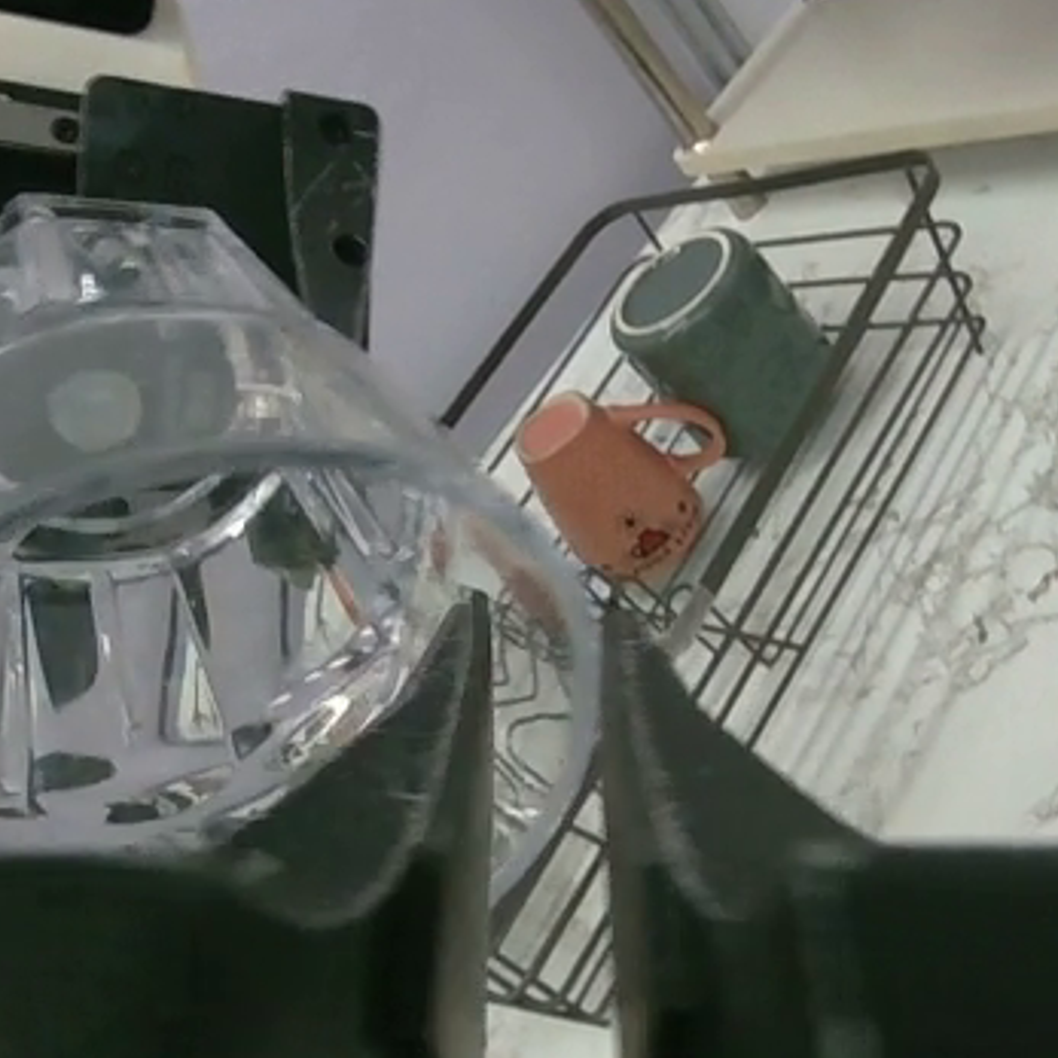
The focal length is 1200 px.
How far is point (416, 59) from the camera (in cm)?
83.6
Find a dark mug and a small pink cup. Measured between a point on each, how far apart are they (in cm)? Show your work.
Dark mug: at (721, 330), depth ≈ 57.3 cm
Small pink cup: at (620, 477), depth ≈ 57.7 cm
Difference across the image ≈ 8.5 cm
Depth difference = 57.7 - 57.3 = 0.4 cm
Distance = √(difference across the image² + depth difference²) = √(8.5² + 0.4²) = 8.5 cm
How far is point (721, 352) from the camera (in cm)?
57.8
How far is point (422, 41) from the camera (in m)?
0.837
